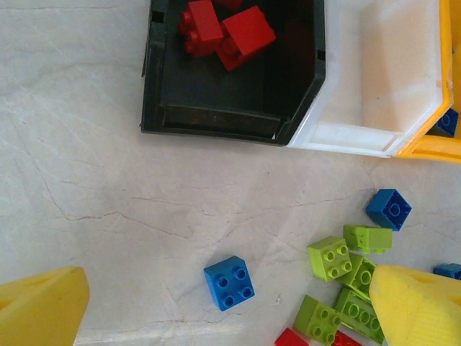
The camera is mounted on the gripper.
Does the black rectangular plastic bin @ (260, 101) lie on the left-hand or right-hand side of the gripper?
right
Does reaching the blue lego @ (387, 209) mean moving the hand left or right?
right
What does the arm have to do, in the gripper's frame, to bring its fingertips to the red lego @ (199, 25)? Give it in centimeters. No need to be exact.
left 2, up 8 and forward 17
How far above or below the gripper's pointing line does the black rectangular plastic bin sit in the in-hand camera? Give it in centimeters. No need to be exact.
up 2
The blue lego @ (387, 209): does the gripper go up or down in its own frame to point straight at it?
down
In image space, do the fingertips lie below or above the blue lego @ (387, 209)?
below
